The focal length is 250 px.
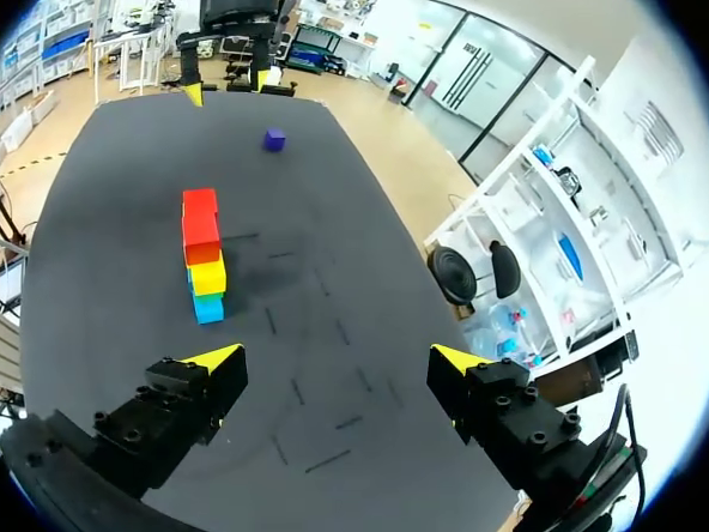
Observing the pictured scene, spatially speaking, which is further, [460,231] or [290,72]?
[290,72]

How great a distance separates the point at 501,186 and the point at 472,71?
2.18 metres

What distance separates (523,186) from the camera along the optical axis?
110.8 cm

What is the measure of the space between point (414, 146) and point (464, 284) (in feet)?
6.62

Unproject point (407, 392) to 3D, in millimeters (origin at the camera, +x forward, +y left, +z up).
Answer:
(308, -73, -171)

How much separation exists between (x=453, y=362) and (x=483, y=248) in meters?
1.44

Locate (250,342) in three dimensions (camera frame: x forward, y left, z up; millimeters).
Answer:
(257, 115, -86)

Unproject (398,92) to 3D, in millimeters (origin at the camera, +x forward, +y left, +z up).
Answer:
(3051, -663, 2534)

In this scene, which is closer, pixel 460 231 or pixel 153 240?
pixel 153 240

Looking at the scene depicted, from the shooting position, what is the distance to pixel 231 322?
25.8 centimetres

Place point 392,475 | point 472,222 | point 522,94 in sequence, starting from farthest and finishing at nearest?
1. point 522,94
2. point 472,222
3. point 392,475

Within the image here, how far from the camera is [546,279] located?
104.1 cm

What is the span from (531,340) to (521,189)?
0.83m

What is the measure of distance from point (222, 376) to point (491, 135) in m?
3.35

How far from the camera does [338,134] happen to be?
576 millimetres

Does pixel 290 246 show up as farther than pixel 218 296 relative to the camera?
Yes

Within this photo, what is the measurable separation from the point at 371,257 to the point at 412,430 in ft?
0.89

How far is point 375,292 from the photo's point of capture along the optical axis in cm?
37.2

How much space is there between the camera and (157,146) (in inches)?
12.56

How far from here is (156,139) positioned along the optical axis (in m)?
0.33

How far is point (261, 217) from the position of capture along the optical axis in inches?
13.80

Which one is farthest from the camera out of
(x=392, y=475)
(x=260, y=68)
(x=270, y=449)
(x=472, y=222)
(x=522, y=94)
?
(x=522, y=94)

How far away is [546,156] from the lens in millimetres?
951
